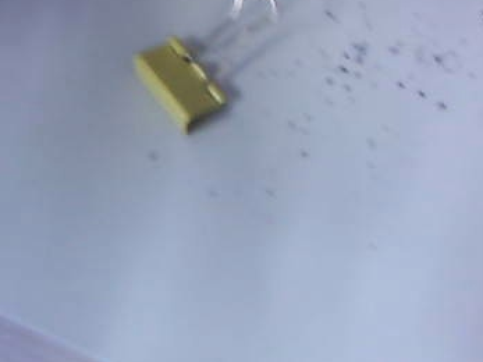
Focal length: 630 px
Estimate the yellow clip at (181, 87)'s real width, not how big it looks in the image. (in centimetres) I'd put it at 1.7 cm.
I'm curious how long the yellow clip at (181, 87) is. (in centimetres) close to 2.7 cm
